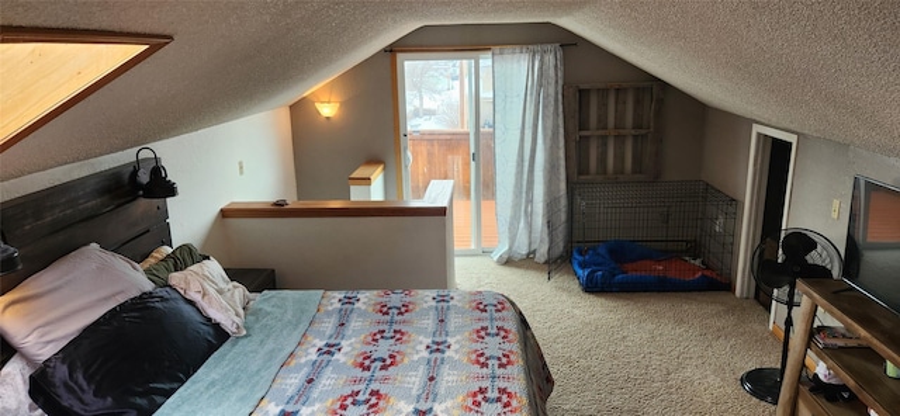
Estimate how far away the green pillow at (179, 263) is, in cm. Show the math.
Edges: (149, 280), (198, 249)
True size ≈ 27.6 cm
Size in pixels = √((198 - 149)² + (280 - 249)²) = 58 px
Focal length ≈ 620 px
Depth = focal length × true size / size in pixels = 620 × 27.6 / 58 = 295.0 cm
